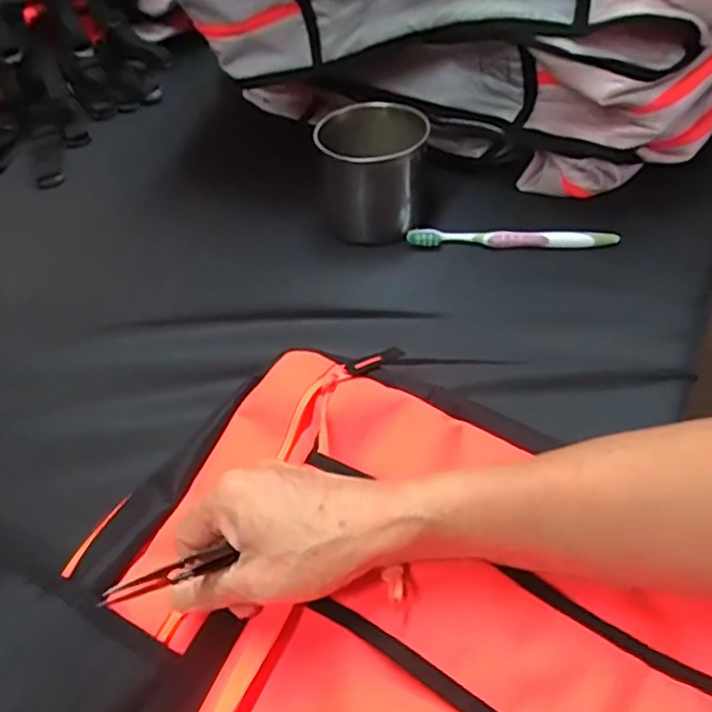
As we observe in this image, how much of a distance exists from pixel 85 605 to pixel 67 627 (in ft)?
0.042

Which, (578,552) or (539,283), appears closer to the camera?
(578,552)

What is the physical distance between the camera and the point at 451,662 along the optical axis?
0.303 meters

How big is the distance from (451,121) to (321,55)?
144mm

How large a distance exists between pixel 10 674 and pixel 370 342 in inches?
12.39

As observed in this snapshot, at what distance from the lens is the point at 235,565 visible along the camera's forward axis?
0.312m

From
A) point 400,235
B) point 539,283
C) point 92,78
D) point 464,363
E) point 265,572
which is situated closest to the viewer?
point 265,572

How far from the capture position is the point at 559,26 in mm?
501

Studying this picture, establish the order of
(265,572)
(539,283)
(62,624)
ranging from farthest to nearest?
(539,283), (62,624), (265,572)

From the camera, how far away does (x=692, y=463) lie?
0.292 metres

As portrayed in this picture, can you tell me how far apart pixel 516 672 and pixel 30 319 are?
0.489 meters

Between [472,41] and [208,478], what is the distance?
433mm

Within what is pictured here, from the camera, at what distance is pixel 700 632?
0.321 meters

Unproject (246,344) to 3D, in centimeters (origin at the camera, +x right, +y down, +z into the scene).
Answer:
(-8.9, -0.9, 50.3)

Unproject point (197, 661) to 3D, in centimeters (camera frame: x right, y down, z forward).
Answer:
(-8.7, 16.7, 33.9)

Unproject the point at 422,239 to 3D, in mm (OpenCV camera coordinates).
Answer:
(62, -108, 575)

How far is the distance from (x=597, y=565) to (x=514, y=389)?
0.166 metres

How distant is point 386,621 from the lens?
31.5 cm

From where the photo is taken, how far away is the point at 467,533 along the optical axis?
29.7cm

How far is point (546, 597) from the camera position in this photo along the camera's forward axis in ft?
1.068

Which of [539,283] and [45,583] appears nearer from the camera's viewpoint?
[45,583]

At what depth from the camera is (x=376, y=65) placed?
24.13 inches

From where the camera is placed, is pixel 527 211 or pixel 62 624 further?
pixel 527 211
